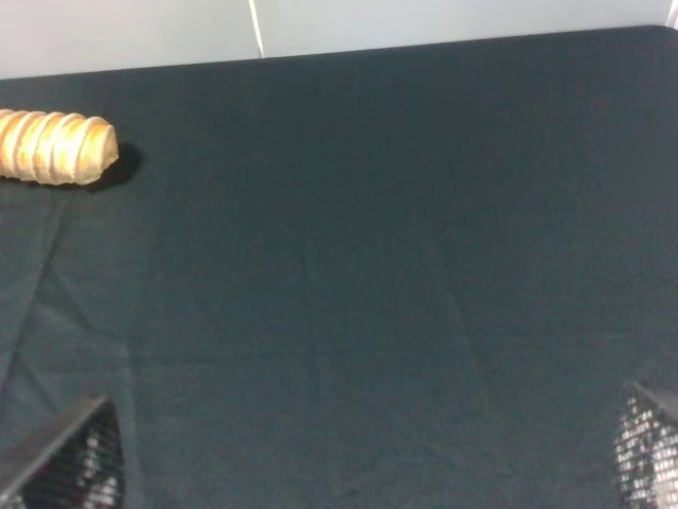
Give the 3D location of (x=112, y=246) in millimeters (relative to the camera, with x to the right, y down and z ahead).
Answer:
(-169, -9, 485)

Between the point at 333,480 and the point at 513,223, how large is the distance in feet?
0.765

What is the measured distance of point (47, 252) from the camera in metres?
0.486

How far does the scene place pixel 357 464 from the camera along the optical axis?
0.359 m

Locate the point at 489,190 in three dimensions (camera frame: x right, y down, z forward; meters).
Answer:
(0.120, -0.054, 0.499)

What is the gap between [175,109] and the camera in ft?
1.969

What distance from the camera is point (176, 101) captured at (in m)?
0.609

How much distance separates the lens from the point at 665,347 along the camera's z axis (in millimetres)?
396

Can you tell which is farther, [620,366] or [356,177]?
[356,177]

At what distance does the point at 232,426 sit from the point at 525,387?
17.6 centimetres

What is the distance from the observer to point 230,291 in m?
0.448

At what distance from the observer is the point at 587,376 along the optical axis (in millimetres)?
386

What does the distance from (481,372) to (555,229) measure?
0.452ft

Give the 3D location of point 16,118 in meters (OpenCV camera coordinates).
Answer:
(-0.270, -0.119, 0.544)

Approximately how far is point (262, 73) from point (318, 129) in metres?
0.110

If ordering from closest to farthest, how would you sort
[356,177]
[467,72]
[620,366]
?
1. [620,366]
2. [356,177]
3. [467,72]

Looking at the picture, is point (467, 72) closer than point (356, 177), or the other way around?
point (356, 177)

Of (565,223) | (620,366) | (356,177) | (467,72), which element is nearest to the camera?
(620,366)

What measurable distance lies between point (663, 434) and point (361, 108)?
51.0 cm

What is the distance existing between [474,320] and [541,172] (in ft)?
0.525

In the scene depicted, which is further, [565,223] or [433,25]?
[433,25]

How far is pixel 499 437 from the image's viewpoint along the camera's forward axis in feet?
1.196

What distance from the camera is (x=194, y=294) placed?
44.8cm
